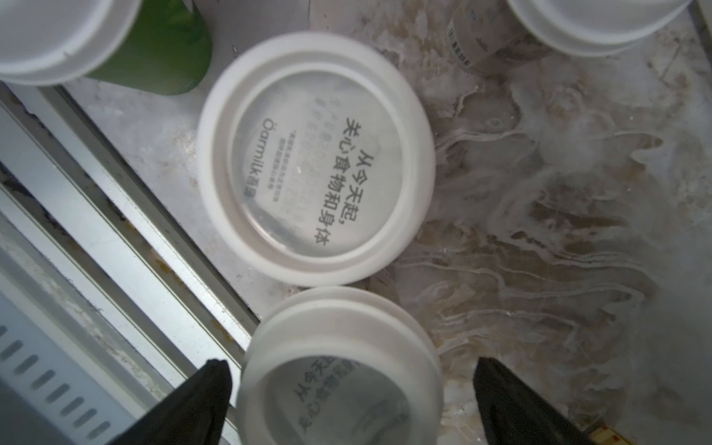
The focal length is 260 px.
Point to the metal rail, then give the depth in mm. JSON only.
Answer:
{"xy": [108, 241], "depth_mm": 145}

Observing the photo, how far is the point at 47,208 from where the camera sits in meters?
0.139

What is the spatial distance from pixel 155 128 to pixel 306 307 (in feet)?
0.430

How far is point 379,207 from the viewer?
3.13 inches

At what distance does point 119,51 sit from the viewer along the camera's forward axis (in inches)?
3.22

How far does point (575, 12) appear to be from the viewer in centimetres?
7.6

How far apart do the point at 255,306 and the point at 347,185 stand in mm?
111

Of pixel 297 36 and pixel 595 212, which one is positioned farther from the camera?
pixel 595 212

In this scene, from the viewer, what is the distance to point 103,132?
0.136 m

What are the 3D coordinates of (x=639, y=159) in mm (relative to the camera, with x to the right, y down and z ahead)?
(175, -36, 162)

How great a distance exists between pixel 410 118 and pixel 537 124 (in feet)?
0.418

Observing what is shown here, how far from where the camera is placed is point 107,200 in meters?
0.143

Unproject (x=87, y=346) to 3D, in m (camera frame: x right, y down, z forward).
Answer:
(-0.157, 0.068, 0.150)

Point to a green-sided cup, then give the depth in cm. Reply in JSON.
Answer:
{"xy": [156, 45], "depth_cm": 9.3}

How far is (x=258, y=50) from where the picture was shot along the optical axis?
2.50 inches

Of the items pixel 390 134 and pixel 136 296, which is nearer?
pixel 390 134

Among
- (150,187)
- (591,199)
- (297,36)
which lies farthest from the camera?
(591,199)

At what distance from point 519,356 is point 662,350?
0.355ft

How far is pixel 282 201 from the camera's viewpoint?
0.269ft
